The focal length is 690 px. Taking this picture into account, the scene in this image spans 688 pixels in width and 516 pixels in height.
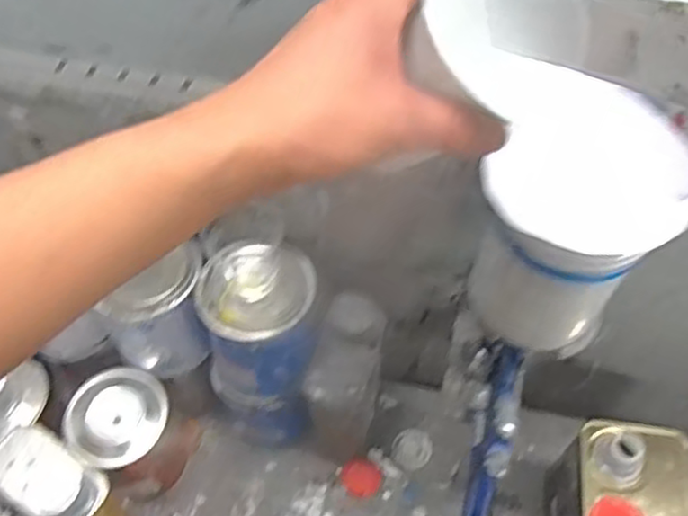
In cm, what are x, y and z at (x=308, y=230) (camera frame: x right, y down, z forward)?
(-3.4, -2.6, 65.9)

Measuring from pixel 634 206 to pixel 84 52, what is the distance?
410mm

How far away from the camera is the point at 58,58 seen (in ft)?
1.76

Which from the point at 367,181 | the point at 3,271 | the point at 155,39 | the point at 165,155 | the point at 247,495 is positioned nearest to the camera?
the point at 3,271

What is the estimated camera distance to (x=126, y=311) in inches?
24.97

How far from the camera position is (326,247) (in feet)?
2.21

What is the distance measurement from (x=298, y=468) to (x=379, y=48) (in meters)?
0.63

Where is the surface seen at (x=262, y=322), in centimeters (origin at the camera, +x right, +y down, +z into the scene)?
(-7.6, 5.9, 63.8)

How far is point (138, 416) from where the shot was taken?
69.3cm

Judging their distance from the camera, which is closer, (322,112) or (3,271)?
(3,271)

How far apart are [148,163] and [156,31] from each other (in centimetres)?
29.2

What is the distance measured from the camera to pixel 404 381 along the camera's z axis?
0.86 m

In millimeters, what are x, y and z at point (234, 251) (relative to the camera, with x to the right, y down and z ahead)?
(-103, -6, 651)

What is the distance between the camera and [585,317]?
18.00 inches

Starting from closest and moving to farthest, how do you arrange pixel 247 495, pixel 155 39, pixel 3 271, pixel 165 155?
1. pixel 3 271
2. pixel 165 155
3. pixel 155 39
4. pixel 247 495

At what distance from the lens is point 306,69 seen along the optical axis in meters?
0.27

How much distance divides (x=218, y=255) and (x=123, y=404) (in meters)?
0.19

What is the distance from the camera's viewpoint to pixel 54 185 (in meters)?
0.24

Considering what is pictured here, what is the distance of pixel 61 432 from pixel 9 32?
38.5 cm

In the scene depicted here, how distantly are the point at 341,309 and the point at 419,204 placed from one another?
6.28 inches

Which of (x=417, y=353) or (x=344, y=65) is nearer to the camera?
(x=344, y=65)

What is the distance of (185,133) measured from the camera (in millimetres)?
256

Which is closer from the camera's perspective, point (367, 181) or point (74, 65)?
point (74, 65)
